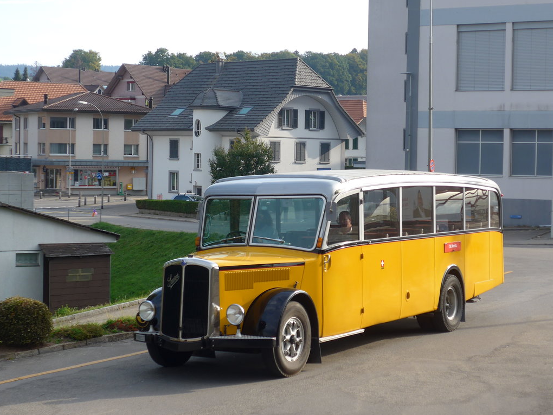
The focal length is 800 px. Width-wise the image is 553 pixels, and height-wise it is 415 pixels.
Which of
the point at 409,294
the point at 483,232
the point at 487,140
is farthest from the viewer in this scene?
the point at 487,140

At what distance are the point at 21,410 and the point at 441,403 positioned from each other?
445 cm

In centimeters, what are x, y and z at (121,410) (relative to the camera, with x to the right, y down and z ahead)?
(-163, 213, 846)

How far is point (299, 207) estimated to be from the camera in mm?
10674

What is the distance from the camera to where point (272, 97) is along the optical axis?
61.8 m

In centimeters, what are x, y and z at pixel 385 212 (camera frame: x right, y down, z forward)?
(162, 8, 1189)

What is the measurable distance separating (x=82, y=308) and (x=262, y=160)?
85.3 feet

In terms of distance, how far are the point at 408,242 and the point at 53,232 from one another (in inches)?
687

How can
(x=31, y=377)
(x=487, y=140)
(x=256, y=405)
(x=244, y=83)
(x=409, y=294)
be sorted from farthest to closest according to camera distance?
(x=244, y=83) > (x=487, y=140) > (x=409, y=294) > (x=31, y=377) > (x=256, y=405)

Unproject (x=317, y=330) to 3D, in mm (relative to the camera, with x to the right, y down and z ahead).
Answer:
(524, 1575, 10294)

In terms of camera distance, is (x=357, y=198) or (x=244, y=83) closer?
(x=357, y=198)

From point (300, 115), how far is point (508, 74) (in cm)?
2612

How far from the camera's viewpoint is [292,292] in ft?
32.4

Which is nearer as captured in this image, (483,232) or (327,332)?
(327,332)

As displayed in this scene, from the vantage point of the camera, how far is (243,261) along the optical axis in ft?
32.6

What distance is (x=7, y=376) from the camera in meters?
10.3

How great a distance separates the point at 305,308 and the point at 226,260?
48.1 inches

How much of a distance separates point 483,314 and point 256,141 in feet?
125

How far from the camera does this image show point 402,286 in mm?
12227

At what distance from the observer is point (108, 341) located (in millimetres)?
12713

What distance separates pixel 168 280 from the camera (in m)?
9.78

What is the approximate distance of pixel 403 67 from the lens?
47.6 meters

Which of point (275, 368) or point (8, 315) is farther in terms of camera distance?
point (8, 315)
